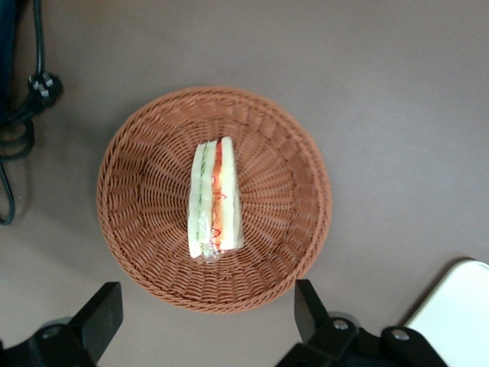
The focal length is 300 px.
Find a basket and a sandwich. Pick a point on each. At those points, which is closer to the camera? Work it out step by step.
Basket: at (145, 191), depth ≈ 41.3 cm
Sandwich: at (214, 200), depth ≈ 34.1 cm
Compare the depths: 34.1 < 41.3
Answer: sandwich
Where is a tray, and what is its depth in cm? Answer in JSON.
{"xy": [459, 306], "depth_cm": 44.4}
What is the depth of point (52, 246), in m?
0.445
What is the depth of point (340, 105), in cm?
39.3
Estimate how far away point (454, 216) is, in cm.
42.1
